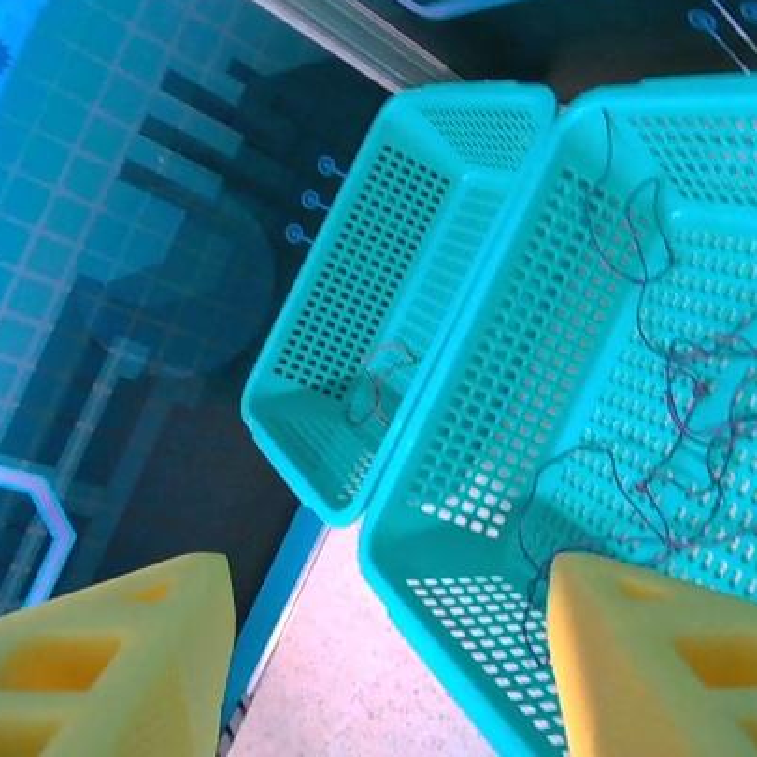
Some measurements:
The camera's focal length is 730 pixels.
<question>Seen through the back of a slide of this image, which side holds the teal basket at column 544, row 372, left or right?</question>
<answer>Left.</answer>
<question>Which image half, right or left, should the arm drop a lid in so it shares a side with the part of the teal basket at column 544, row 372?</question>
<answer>Right.</answer>
